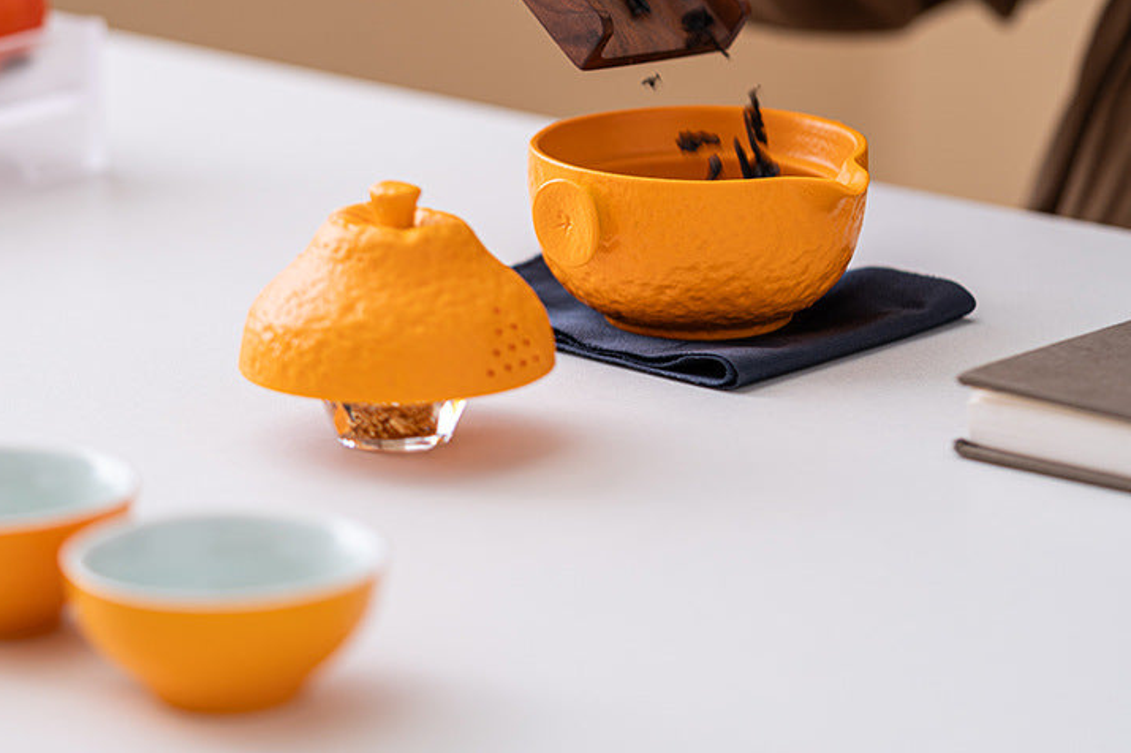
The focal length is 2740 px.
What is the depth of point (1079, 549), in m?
0.694
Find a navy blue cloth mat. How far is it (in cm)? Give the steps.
Pixel: (766, 355)
Edge pixels: (557, 342), (972, 310)
Apparent span = sqrt((972 - 557)**2 + (342 - 310)**2) = 416 px
Real span ~ 12.6 cm
Distance = focal length * real span / apparent span = 2740 * 12.6 / 416 = 83.0 cm
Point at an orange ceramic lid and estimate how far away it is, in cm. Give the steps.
Pixel: (394, 312)
Edge pixels: (249, 312), (543, 312)
Apparent span = 543 - 249 = 294 px
Real span ~ 7.8 cm
Distance = focal length * real span / apparent span = 2740 * 7.8 / 294 = 72.7 cm
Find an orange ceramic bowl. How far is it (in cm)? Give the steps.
Pixel: (693, 220)
Edge pixels: (535, 211), (861, 223)
Apparent span = sqrt((861 - 535)**2 + (223 - 211)**2) = 326 px
Real span ~ 9.5 cm
Distance = focal length * real span / apparent span = 2740 * 9.5 / 326 = 79.8 cm
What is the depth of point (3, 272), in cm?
90.7
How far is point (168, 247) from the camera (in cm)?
93.9
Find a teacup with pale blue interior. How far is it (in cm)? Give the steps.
Pixel: (222, 600)
Edge pixels: (76, 606), (370, 594)
Apparent span = sqrt((370 - 76)**2 + (606 - 594)**2) = 294 px
Real span ~ 6.5 cm
Distance = focal length * real span / apparent span = 2740 * 6.5 / 294 = 60.6 cm
